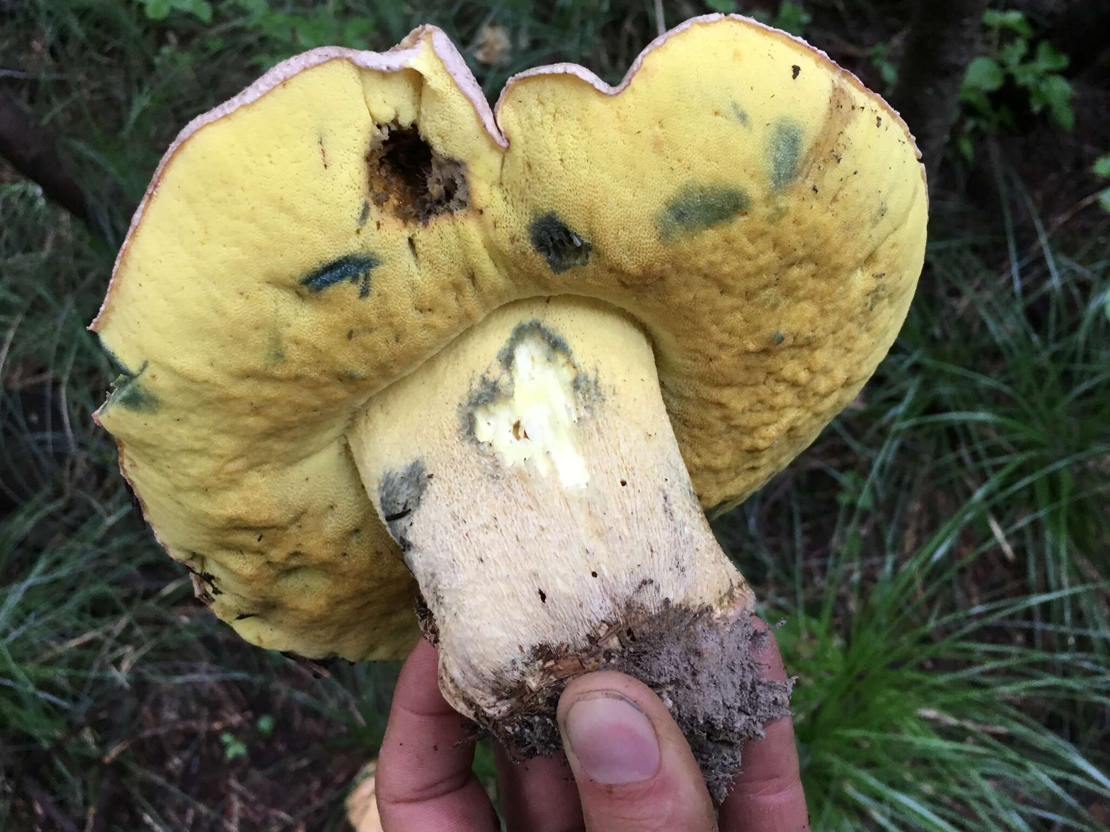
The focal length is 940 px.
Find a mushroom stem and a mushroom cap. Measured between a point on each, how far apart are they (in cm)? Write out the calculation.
Mushroom stem: pixel (562, 532), depth ≈ 15.8 cm
Mushroom cap: pixel (471, 235), depth ≈ 14.1 cm
Difference in the image plane ≈ 4.9 cm
Depth difference = 15.8 - 14.1 = 1.7 cm
Total distance = √(difference in the image plane² + depth difference²) = √(4.9² + 1.7²) = 5.2 cm
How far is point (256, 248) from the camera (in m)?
0.132
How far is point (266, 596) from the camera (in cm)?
18.2
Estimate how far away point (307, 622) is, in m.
0.191
